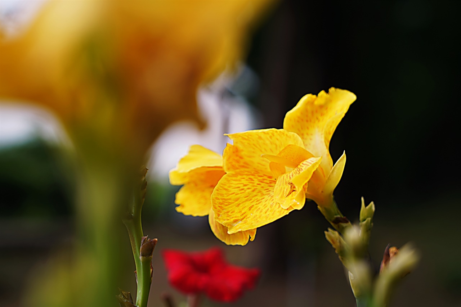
Between the green bud located at (393, 272) and the orange speckled petal located at (318, 121), which is nearer the lens? Answer: The green bud, I think.
Measure the red flower located at (208, 274) for me, longest side. A rough figure will do. Answer: close to 7 centimetres
Does the orange speckled petal located at (318, 121) fit in 9 centimetres of space side to side? (Y/N) Answer: Y.
The red flower located at (208, 274) or the yellow canna flower located at (281, 165), which one's closer? Answer: The yellow canna flower, it seems.
